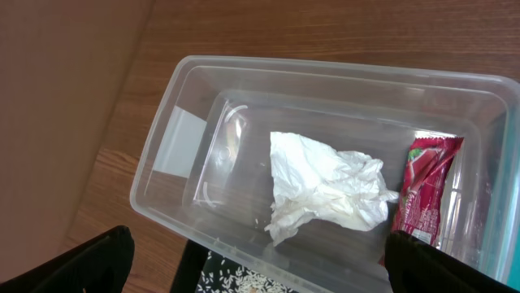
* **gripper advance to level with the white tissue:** 15.4 centimetres
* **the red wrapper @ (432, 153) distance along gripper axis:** 15.5 centimetres
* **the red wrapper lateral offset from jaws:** right by 16.7 centimetres
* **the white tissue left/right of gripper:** right
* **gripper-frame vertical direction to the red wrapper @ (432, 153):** down
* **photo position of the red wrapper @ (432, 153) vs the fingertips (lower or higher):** higher
